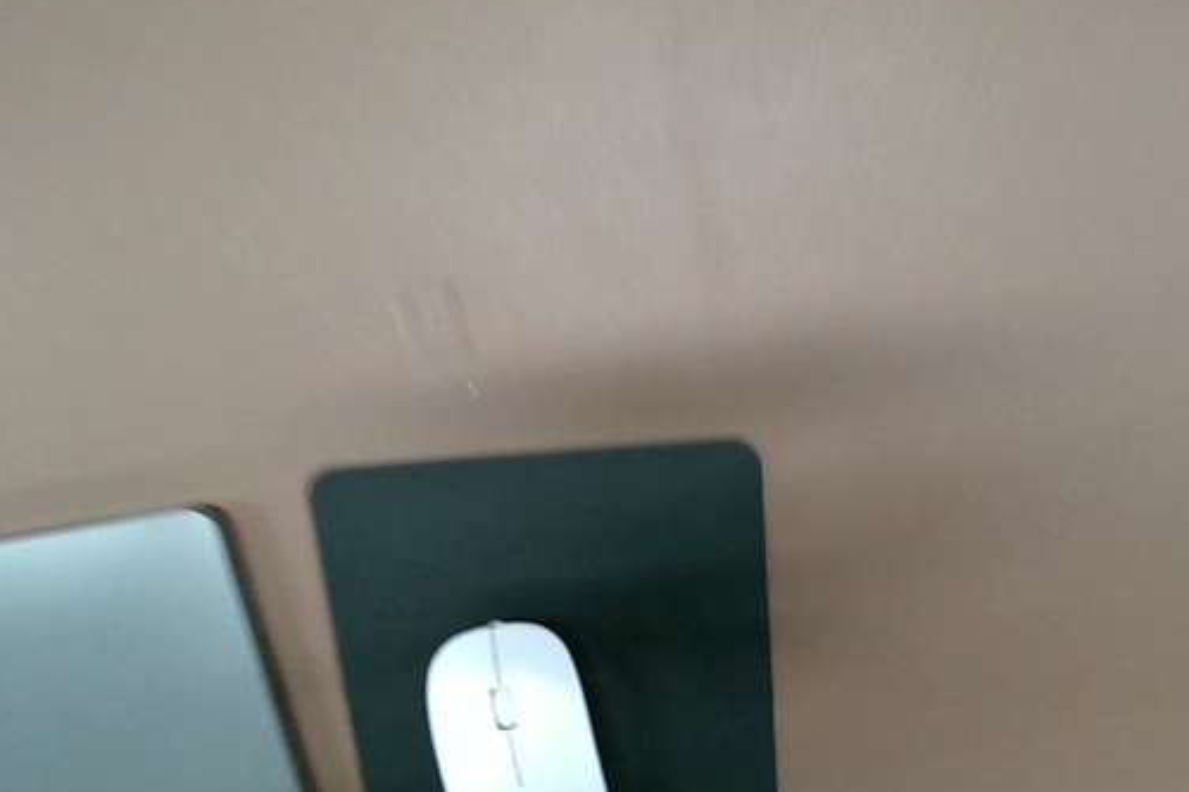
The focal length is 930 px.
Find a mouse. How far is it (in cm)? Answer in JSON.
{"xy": [510, 726], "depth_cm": 33.1}
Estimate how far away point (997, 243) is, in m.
0.300
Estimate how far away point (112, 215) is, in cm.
30.5
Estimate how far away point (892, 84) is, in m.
0.288
